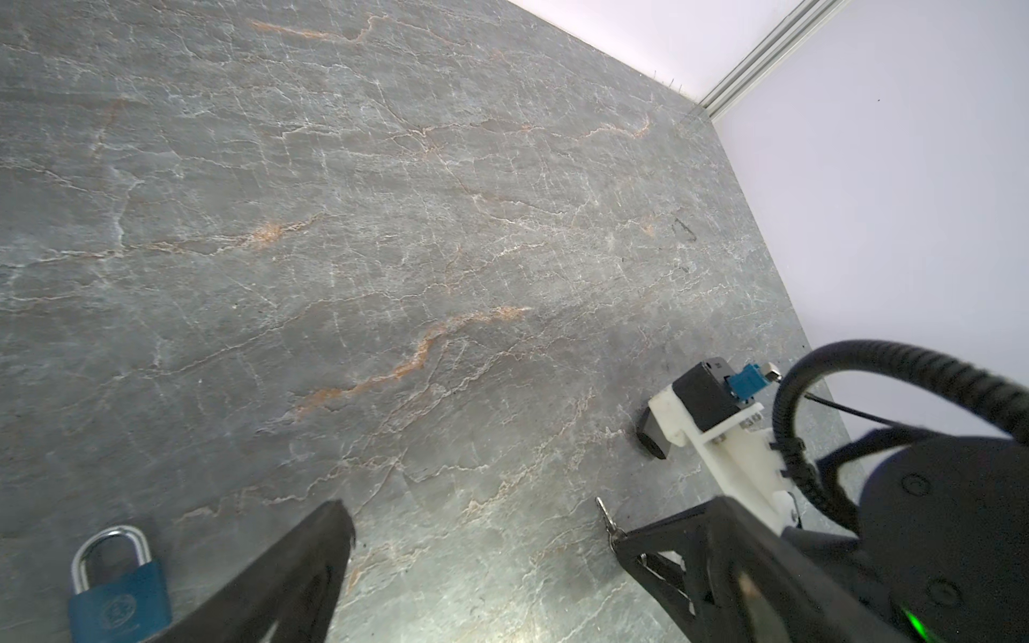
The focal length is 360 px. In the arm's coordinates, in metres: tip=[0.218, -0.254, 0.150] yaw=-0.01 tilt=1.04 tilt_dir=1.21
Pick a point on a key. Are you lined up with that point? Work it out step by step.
Key: pixel (606, 513)
Going straight down, the gripper lands at: (389, 523)
Offset right in the image ≈ 0.154 m
Offset up in the image ≈ 0.005 m
Image right, in the arm's axes = (cos(yaw), sin(yaw)) = (cos(-0.01), sin(-0.01)) = (1.000, -0.010)
Image up, in the arm's axes = (-sin(yaw), cos(yaw)) = (0.010, 1.000)
Move = offset right × image right + offset up × image up = 0.154 × (1.000, -0.010) + 0.005 × (0.010, 1.000) = (0.154, 0.003) m
Goal = tip + move = (0.218, -0.254) + (0.154, 0.003) = (0.372, -0.251) m
Length of the move = √(0.154² + 0.003²) = 0.154 m
Lined up (within 0.02 m)? 0.154 ≥ 0.02, so no
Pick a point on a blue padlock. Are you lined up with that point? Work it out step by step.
Blue padlock: pixel (119, 590)
Going straight down, the gripper lands at: (389, 523)
Offset right in the image ≈ -0.100 m
Offset up in the image ≈ -0.020 m
Image right, in the arm's axes = (cos(yaw), sin(yaw)) = (cos(-0.01), sin(-0.01)) = (1.000, -0.010)
Image up, in the arm's axes = (-sin(yaw), cos(yaw)) = (0.010, 1.000)
Move = offset right × image right + offset up × image up = -0.100 × (1.000, -0.010) + (-0.020) × (0.010, 1.000) = (-0.100, -0.019) m
Goal = tip + move = (0.218, -0.254) + (-0.100, -0.019) = (0.118, -0.273) m
Length of the move = √((-0.100)² + (-0.019)²) = 0.102 m
Lined up (within 0.02 m)? 0.102 ≥ 0.02, so no
